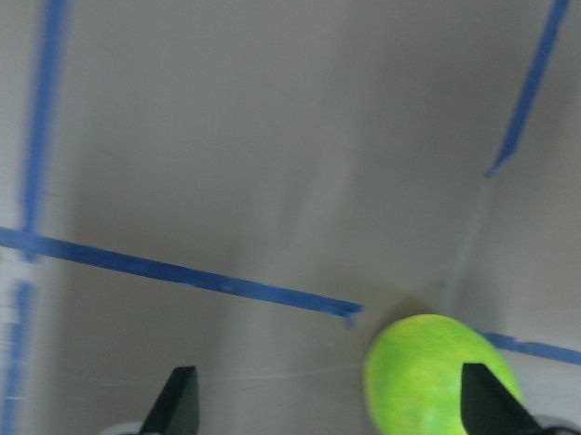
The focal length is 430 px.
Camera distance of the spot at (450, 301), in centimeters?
26.8
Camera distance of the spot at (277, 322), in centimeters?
25.3
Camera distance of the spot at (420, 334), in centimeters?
24.1
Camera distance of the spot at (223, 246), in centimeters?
23.8
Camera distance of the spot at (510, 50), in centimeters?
23.7
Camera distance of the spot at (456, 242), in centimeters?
25.9
